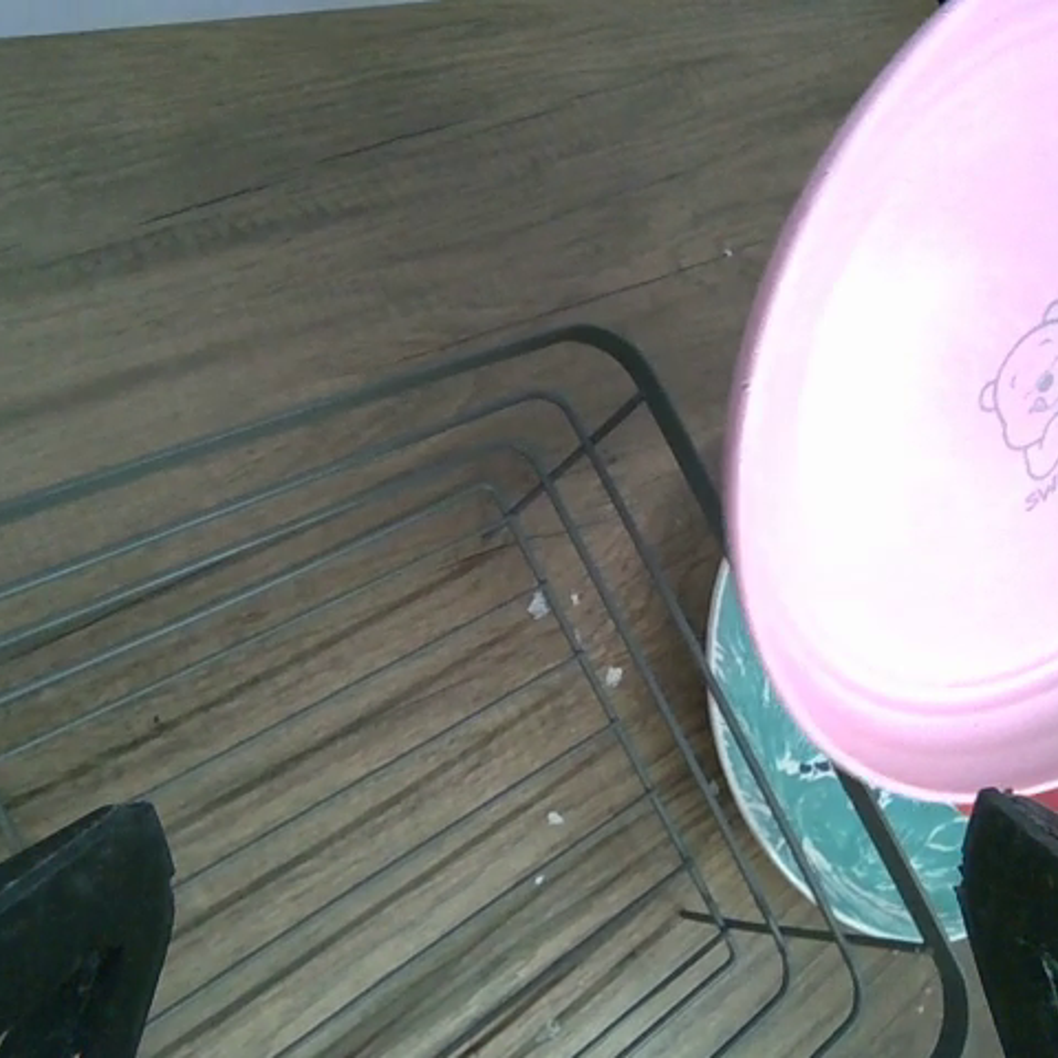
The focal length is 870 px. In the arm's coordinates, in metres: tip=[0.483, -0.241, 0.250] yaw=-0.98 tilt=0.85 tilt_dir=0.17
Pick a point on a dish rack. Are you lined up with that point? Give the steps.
Dish rack: at (366, 629)
Spot straight below the gripper: (288, 833)
Gap right in the picture ≈ 0.023 m
Gap up in the picture ≈ 0.074 m
Picture right, in the arm's axes = (cos(yaw), sin(yaw)) = (cos(-0.98), sin(-0.98)) = (0.557, -0.830)
Picture up, in the arm's axes = (-sin(yaw), cos(yaw)) = (0.830, 0.557)
Move = gap right × picture right + gap up × picture up = 0.023 × (0.557, -0.830) + 0.074 × (0.830, 0.557) = (0.074, 0.022) m
New position = tip + move = (0.483, -0.241) + (0.074, 0.022) = (0.557, -0.219) m
Distance to move = √(0.074² + 0.022²) = 0.077 m
Lined up (within 0.02 m)? 0.077 ≥ 0.02, so no
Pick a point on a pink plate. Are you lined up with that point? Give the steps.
Pink plate: at (995, 446)
Spot straight below the gripper: (288, 833)
Gap right in the picture ≈ 0.127 m
Gap up in the picture ≈ 0.086 m
Picture right, in the arm's axes = (cos(yaw), sin(yaw)) = (cos(-0.98), sin(-0.98)) = (0.557, -0.830)
Picture up, in the arm's axes = (-sin(yaw), cos(yaw)) = (0.830, 0.557)
Move = gap right × picture right + gap up × picture up = 0.127 × (0.557, -0.830) + 0.086 × (0.830, 0.557) = (0.142, -0.058) m
New position = tip + move = (0.483, -0.241) + (0.142, -0.058) = (0.625, -0.299) m
Distance to move = √(0.142² + (-0.058)²) = 0.153 m
Lined up (within 0.02 m)? 0.153 ≥ 0.02, so no
